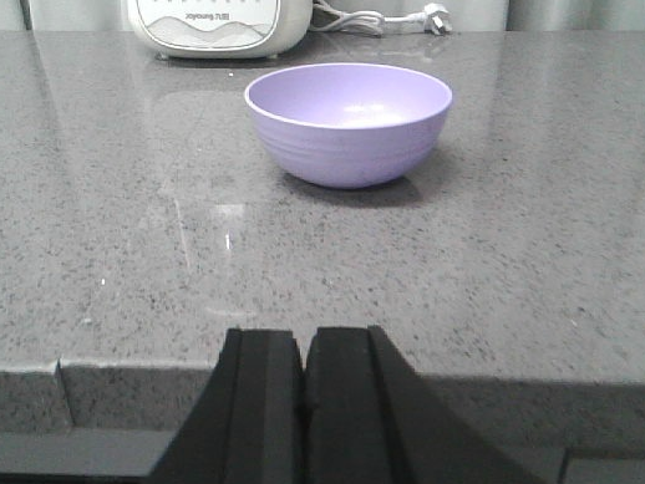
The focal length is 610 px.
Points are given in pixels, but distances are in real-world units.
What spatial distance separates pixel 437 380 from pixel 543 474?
7.5cm

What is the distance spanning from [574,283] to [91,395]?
0.236 metres

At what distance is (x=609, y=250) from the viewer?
13.51 inches

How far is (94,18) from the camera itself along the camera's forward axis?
0.822 meters

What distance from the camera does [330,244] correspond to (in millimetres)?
347

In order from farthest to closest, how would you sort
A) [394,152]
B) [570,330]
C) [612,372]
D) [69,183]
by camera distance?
[69,183]
[394,152]
[570,330]
[612,372]

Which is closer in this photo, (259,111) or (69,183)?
(259,111)

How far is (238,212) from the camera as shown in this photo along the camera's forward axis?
379 millimetres

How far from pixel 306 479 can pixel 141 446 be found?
251 mm

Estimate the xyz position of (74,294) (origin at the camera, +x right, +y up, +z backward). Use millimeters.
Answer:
(-123, -26, -306)

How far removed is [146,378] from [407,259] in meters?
0.148

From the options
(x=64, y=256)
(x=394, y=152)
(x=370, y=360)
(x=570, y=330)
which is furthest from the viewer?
(x=394, y=152)

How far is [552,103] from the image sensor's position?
0.555 metres

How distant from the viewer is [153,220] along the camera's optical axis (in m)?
0.370

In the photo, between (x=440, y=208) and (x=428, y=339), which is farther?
(x=440, y=208)

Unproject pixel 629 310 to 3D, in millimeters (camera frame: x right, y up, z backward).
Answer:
(144, -32, -298)

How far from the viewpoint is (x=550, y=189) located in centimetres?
40.7

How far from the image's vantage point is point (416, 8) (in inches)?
31.64

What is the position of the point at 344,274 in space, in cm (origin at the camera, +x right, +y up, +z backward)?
(1.1, -1.7, -32.2)

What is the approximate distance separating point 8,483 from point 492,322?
258 mm

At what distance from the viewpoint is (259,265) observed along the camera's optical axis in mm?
328

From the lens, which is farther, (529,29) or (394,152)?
(529,29)

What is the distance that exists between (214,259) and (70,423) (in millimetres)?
105
